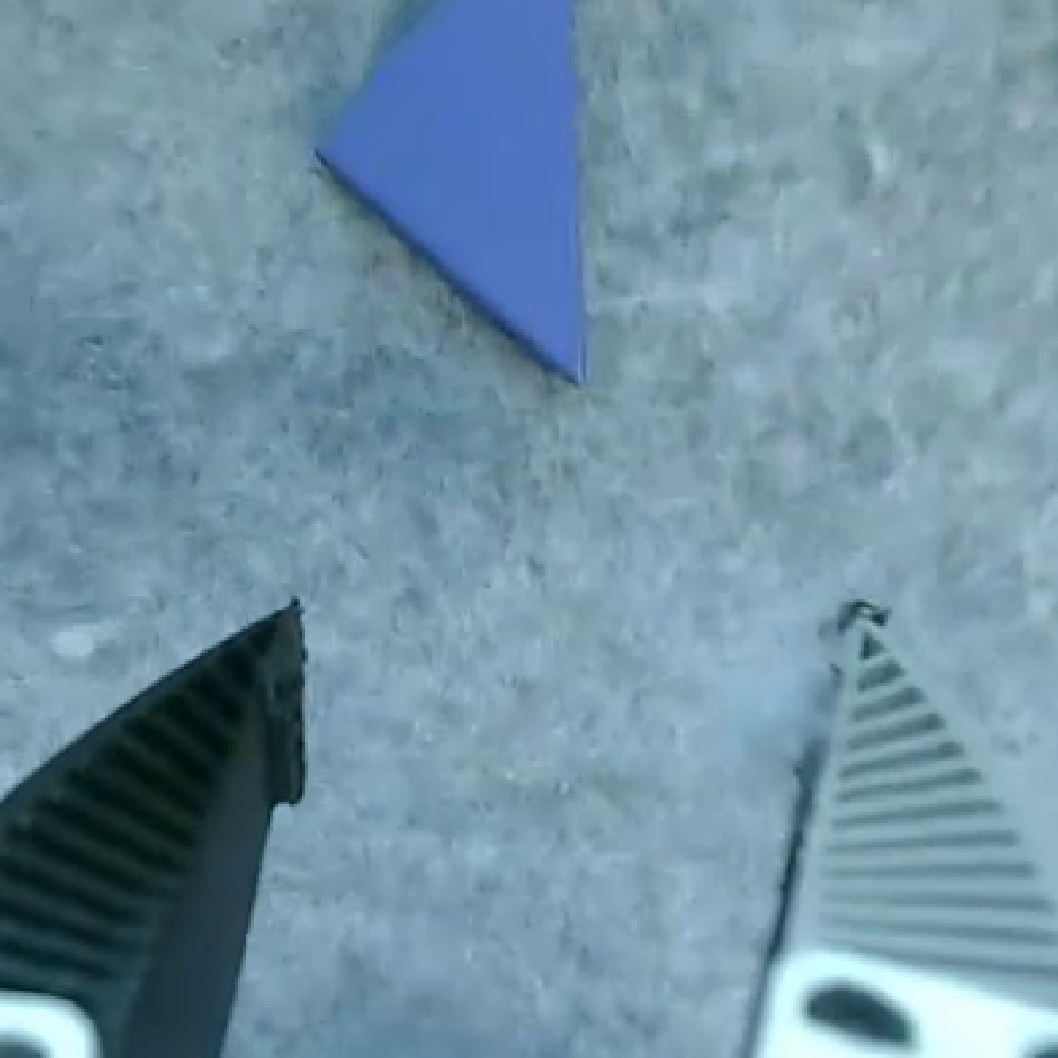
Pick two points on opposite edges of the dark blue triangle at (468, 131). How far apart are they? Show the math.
Actual size ≈ 3.4 cm
Edges: (321, 135), (578, 129)
Size in pixels = √((578 − 321)² + (135 − 129)²) = 257 px
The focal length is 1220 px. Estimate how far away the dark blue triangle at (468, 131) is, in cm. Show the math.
Distance = focal length × actual size / size in pixels = 1220 × 3.4 / 257 = 16.1 cm
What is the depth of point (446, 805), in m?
0.180
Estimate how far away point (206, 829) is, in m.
0.099
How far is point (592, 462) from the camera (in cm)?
16.8
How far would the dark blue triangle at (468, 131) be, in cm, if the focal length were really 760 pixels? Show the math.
Distance = focal length × actual size / size in pixels = 760 × 3.4 / 257 = 10.1 cm
